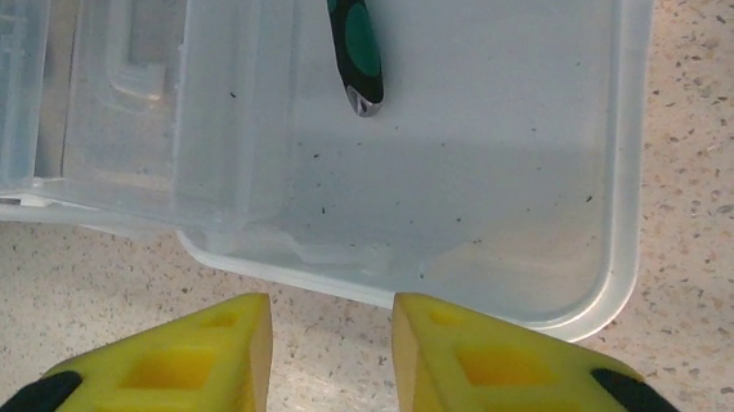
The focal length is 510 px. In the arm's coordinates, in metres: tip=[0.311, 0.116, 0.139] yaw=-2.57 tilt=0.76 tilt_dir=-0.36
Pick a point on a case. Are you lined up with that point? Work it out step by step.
Case: pixel (631, 139)
Going straight down, the gripper lands at: (487, 248)
Gap right in the picture ≈ 0.052 m
Gap up in the picture ≈ 0.034 m
Picture right, in the arm's axes = (cos(yaw), sin(yaw)) = (cos(-2.57), sin(-2.57)) = (-0.841, -0.541)
Picture up, in the arm's axes = (-sin(yaw), cos(yaw)) = (0.541, -0.841)
Move = gap right × picture right + gap up × picture up = 0.052 × (-0.841, -0.541) + 0.034 × (0.541, -0.841) = (-0.025, -0.057) m
Target = tip + move = (0.311, 0.116) + (-0.025, -0.057) = (0.286, 0.059) m
Length of the move = √((-0.025)² + (-0.057)²) = 0.062 m
Lined up (within 0.02 m)? 0.062 ≥ 0.02, so no
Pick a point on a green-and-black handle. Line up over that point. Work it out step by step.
Green-and-black handle: pixel (352, 44)
Going straight down, the gripper lands at: (487, 248)
Gap right in the picture ≈ -0.048 m
Gap up in the picture ≈ 0.087 m
Picture right, in the arm's axes = (cos(yaw), sin(yaw)) = (cos(-2.57), sin(-2.57)) = (-0.841, -0.541)
Picture up, in the arm's axes = (-sin(yaw), cos(yaw)) = (0.541, -0.841)
Move = gap right × picture right + gap up × picture up = -0.048 × (-0.841, -0.541) + 0.087 × (0.541, -0.841) = (0.087, -0.047) m
Target = tip + move = (0.311, 0.116) + (0.087, -0.047) = (0.398, 0.069) m
Length of the move = √(0.087² + (-0.047)²) = 0.099 m
Lined up to begin with (within 0.02 m)? 0.099 ≥ 0.02, so no
